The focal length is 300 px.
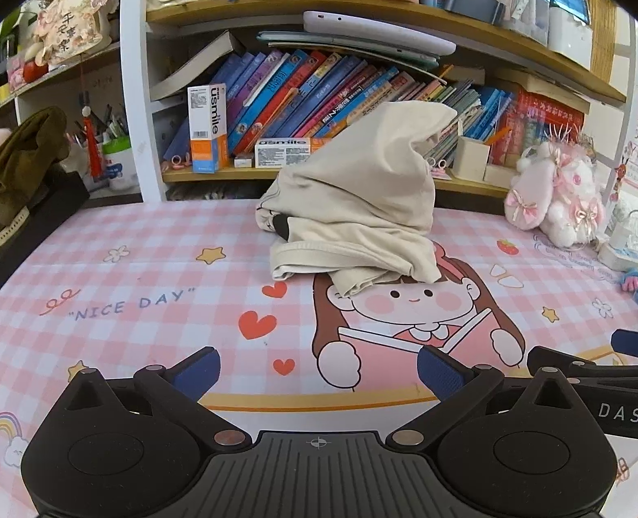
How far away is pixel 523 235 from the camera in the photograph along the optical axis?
427mm

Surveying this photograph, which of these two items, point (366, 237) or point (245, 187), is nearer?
point (366, 237)

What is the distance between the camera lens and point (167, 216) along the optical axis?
423 millimetres

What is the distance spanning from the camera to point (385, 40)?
1.140ft

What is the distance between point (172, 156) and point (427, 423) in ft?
1.89

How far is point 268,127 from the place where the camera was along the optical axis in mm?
486

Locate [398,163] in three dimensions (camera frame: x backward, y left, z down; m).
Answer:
(-0.234, -0.065, -0.079)

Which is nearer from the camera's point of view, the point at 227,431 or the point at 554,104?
the point at 227,431

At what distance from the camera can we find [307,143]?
0.47 m

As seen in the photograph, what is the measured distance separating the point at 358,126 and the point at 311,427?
0.26 meters

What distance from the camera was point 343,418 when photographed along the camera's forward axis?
0.19 m

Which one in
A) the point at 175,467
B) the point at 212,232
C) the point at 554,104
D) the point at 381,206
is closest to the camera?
the point at 175,467

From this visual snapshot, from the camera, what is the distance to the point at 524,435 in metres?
0.05

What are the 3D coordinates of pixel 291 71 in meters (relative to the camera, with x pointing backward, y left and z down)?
(-0.437, 0.045, -0.314)

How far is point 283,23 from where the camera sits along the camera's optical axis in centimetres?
40.5

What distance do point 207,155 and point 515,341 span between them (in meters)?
0.48

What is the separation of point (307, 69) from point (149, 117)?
0.27 metres

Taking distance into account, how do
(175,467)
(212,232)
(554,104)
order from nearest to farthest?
(175,467), (212,232), (554,104)

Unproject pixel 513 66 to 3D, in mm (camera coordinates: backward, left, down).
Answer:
(-440, -402, -407)

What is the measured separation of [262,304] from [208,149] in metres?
0.29

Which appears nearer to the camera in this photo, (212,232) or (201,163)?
(212,232)

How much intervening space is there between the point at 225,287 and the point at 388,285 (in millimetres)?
166

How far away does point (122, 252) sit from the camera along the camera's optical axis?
34.4cm
